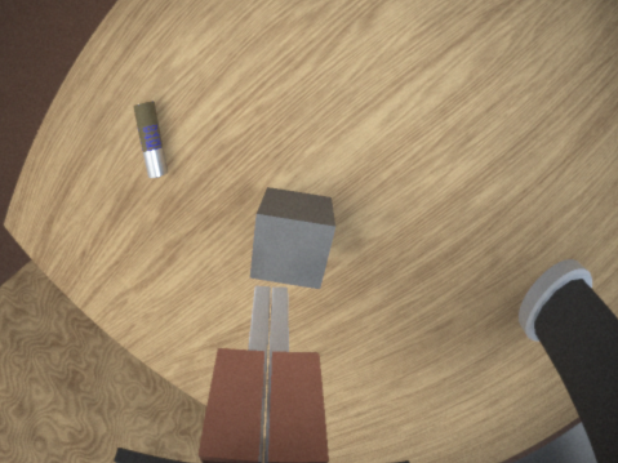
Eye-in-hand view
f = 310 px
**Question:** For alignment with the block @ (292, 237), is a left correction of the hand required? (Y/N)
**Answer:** N

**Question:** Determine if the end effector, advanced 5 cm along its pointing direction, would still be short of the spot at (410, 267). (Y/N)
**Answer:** Y

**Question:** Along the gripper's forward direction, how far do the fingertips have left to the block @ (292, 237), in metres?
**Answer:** About 0.032 m, forward only.

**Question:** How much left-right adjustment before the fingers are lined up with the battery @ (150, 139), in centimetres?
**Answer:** I'd say 7.9 cm to the left.

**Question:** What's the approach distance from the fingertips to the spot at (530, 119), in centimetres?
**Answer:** Around 6.2 cm to go.

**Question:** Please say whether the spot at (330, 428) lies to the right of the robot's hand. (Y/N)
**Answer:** Y

